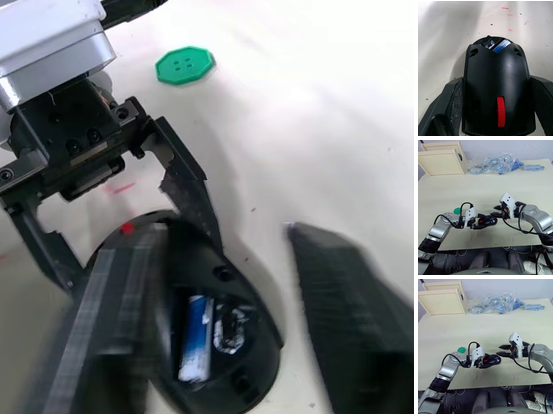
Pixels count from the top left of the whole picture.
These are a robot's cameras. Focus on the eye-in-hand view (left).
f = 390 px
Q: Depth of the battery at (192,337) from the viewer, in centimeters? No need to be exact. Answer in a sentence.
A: In this image, the depth of the battery at (192,337) is roughly 16 cm.
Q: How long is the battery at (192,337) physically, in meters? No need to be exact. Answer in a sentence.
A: End to end, the battery at (192,337) spans about 0.03 m.
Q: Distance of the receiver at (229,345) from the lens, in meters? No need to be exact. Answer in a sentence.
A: The estimated depth of the receiver at (229,345) from the camera is 0.15 m.
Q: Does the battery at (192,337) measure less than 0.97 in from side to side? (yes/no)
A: Yes
